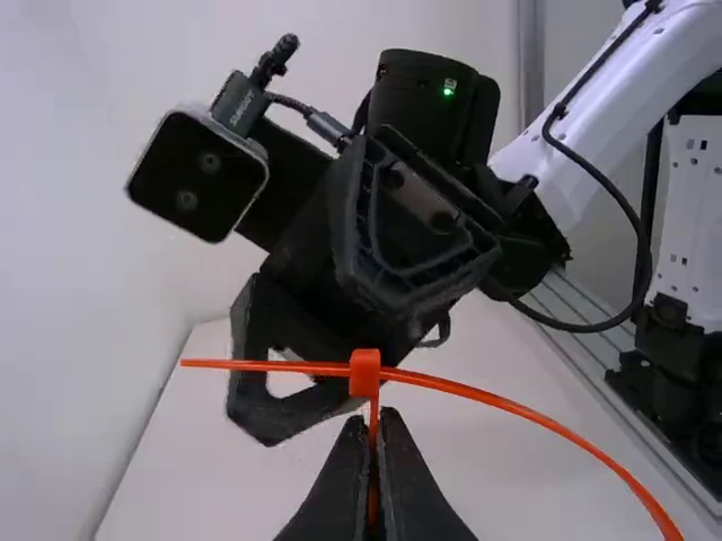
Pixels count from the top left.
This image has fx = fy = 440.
<question>what is distance of point (58, 163) to the camera
Round it. Use a full sentence.</question>
<answer>From where the picture was taken, point (58, 163) is about 64 centimeters away.</answer>
<question>Point (222, 225) vs the small green light at (448, 90): is the first one farther from the camera?</question>
<answer>No</answer>
<question>How far away does point (148, 74) sit from the point where this was shot? Round it. Use a full sentence.</question>
<answer>The distance from the camera to point (148, 74) is 78 centimeters.</answer>
<question>Distance, point (58, 163) to the small green light at (448, 90)? Round it. Use a full sentence.</question>
<answer>distance from point (58, 163) to the small green light at (448, 90) is roughly 65 centimeters</answer>
<question>What's the camera depth reading for point (326, 393)? Round it. Use a full sentence.</question>
<answer>Point (326, 393) lies at roughly 14 centimeters from the camera.</answer>
<question>Tell me the distance from the viewpoint to point (160, 452). Round it. Use a full sentence.</question>
<answer>Measured from the camera, point (160, 452) is 64 centimeters away.</answer>
